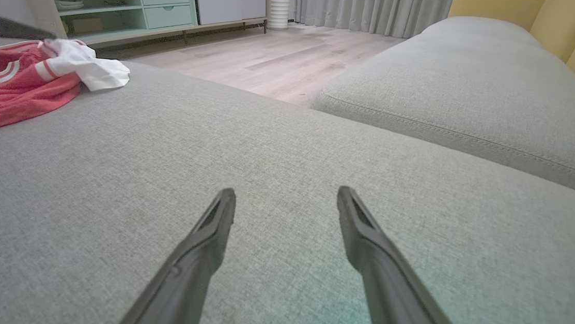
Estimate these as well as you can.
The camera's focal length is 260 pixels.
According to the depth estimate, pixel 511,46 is 87.2 cm from the camera.
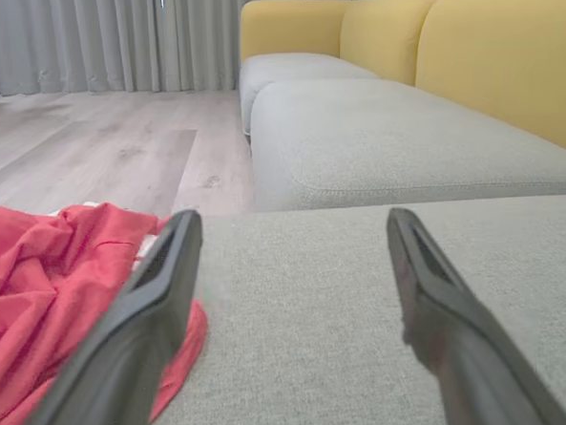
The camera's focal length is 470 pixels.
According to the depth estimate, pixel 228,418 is 24.7 cm from the camera.
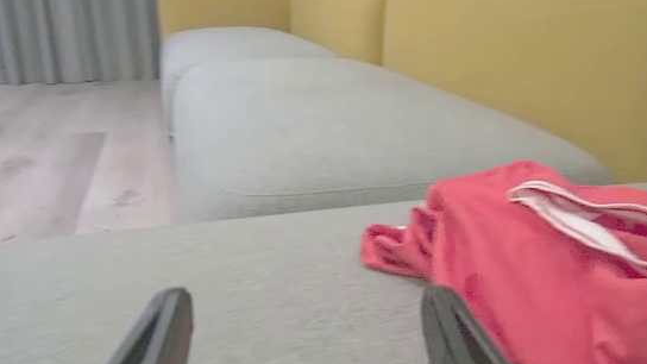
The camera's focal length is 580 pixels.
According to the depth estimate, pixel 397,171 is 74.1 cm from the camera.
